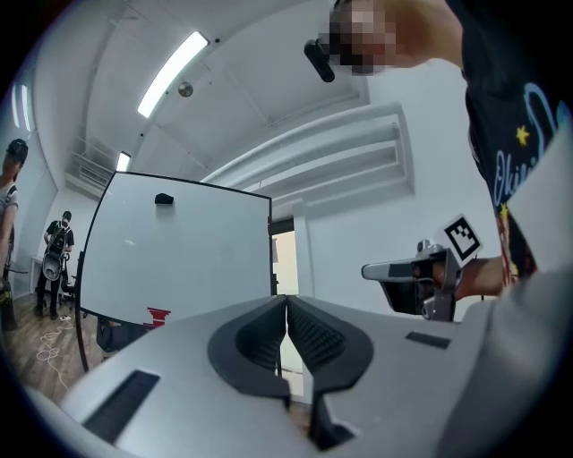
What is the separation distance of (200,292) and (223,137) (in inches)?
92.54

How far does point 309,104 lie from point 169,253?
7.588 feet

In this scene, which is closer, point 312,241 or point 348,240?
point 348,240

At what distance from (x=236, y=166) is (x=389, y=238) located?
1.352 metres

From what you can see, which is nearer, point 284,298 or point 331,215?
point 284,298

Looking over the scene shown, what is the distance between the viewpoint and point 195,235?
2.300 feet

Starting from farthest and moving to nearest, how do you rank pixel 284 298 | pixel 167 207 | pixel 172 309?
pixel 167 207 → pixel 172 309 → pixel 284 298

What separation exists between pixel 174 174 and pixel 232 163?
2354 millimetres

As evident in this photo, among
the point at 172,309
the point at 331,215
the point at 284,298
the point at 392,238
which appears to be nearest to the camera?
the point at 284,298

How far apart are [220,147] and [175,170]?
1.156 m

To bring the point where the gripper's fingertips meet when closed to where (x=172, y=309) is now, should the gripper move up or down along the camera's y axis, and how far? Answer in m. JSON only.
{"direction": "down", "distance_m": 0.366}

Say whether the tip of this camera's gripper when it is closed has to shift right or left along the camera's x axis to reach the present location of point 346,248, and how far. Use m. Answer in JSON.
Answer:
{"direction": "right", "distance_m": 0.451}

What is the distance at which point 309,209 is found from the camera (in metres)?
1.225

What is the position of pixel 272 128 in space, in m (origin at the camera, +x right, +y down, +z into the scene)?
(-0.212, -1.554, 1.801)

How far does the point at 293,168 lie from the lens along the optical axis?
1233mm

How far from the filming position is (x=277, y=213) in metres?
1.435

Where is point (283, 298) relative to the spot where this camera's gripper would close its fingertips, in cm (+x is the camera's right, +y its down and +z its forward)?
(-1.0, 0.4, -0.5)

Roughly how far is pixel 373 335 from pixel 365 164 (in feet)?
4.631

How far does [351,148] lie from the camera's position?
3.103ft

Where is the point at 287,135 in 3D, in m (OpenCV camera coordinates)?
(0.010, -0.671, 0.857)

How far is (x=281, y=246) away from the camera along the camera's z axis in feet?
5.152

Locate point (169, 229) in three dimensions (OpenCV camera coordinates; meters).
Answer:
(-0.668, 0.004, 0.633)

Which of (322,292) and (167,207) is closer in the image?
(167,207)

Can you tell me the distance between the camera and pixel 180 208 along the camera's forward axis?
0.698 m

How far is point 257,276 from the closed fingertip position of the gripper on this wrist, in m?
0.753

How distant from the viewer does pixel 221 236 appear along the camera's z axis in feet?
2.542

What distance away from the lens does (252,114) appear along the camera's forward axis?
1.626 metres
